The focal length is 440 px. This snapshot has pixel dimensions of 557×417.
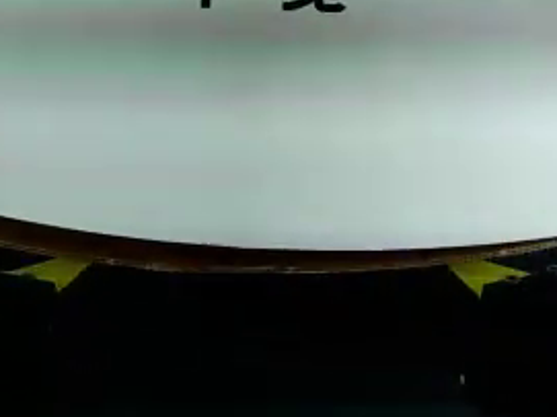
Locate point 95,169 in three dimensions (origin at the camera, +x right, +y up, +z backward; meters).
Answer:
(-0.037, 0.007, -0.082)

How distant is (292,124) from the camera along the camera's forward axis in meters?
0.082

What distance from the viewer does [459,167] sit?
3.37 inches

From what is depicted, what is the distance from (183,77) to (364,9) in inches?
1.55

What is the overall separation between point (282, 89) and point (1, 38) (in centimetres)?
6.4

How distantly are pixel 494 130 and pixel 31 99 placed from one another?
99 mm

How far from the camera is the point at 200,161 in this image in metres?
0.083

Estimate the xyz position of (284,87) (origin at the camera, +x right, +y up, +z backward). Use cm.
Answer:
(0.1, 2.3, -8.2)

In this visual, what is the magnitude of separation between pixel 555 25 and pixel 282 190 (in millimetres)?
77

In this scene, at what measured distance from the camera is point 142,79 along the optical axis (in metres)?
0.080

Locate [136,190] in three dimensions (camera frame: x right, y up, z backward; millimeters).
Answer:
(-28, 3, -83)

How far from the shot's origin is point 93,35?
0.258 feet

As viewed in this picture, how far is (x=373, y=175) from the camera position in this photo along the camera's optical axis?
8.5 cm

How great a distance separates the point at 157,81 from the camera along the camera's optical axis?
0.264 ft

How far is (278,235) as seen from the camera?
3.37 inches

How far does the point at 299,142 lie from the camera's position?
0.083 metres

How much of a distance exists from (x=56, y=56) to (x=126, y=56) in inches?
0.63

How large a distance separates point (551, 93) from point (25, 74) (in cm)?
11.9
